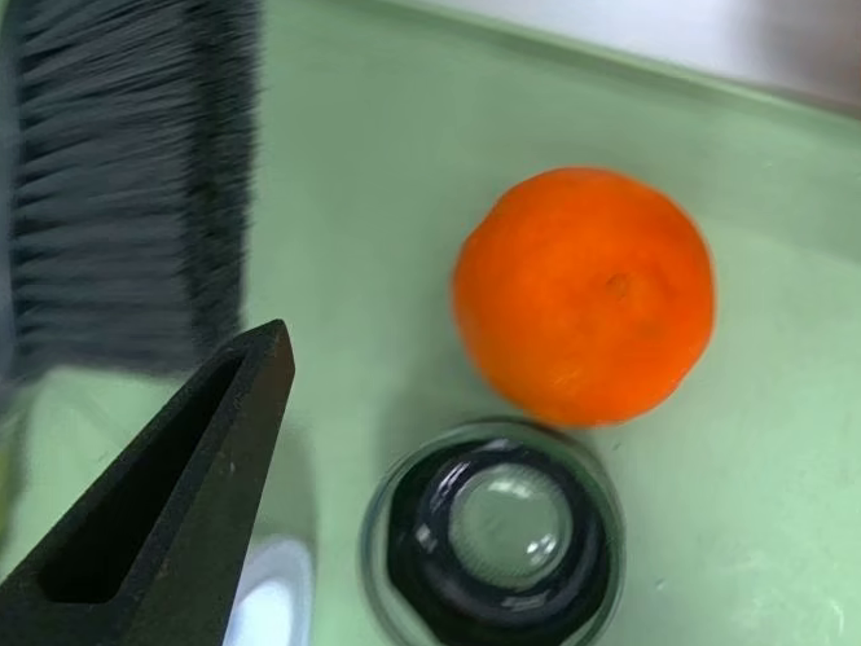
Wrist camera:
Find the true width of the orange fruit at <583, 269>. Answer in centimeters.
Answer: about 6.7cm
